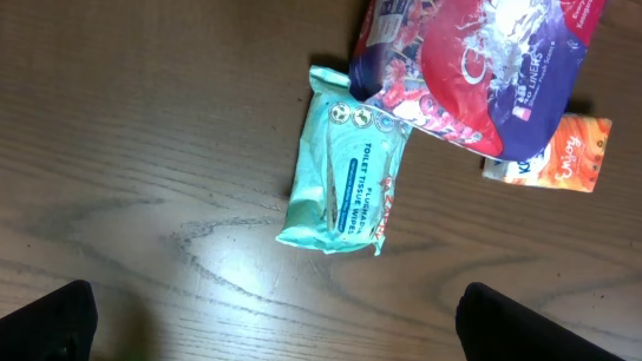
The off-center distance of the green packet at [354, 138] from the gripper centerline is 5.2 centimetres to the right.
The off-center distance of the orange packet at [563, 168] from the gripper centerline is 20.1 centimetres to the right.
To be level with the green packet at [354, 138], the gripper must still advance 15.9 centimetres.
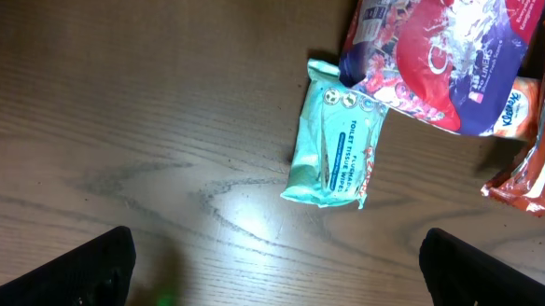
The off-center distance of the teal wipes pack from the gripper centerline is 5.5 centimetres to the right.
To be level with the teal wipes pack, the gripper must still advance 15.9 centimetres.
